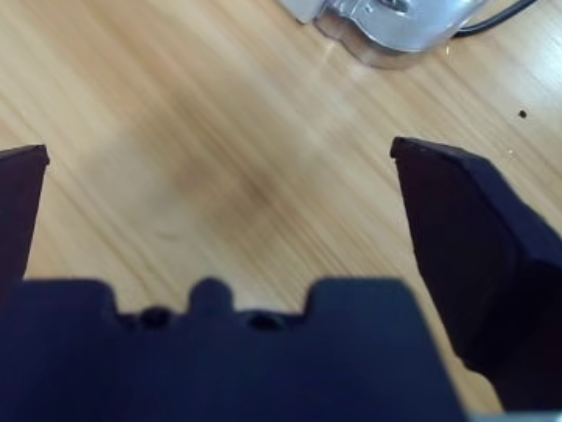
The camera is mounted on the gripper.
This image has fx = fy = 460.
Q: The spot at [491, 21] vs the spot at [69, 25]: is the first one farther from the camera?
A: yes
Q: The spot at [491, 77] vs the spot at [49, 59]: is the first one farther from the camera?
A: yes
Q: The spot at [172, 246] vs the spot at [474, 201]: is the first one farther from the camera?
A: yes
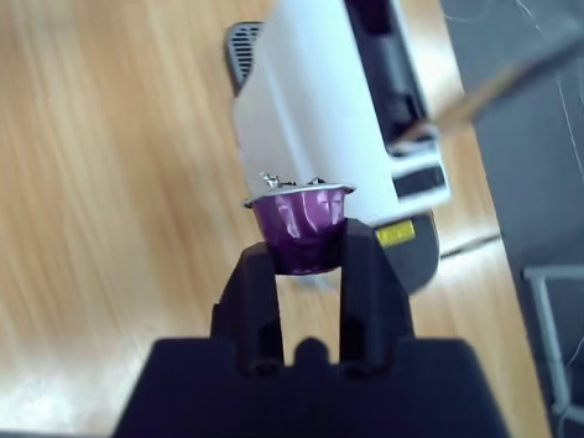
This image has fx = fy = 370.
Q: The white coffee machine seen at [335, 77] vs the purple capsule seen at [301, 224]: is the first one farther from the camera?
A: yes
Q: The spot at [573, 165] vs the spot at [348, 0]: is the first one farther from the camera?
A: yes
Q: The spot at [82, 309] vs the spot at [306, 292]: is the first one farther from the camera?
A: no
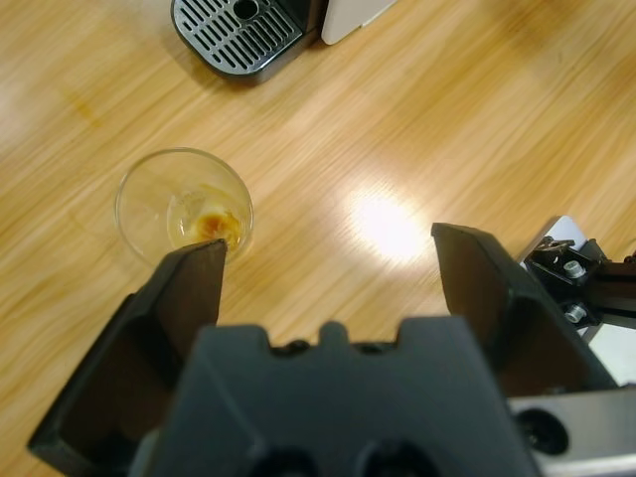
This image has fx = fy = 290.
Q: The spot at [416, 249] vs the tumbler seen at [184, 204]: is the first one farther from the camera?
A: yes
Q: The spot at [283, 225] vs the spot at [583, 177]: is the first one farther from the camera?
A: no
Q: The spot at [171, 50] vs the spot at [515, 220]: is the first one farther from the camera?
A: no
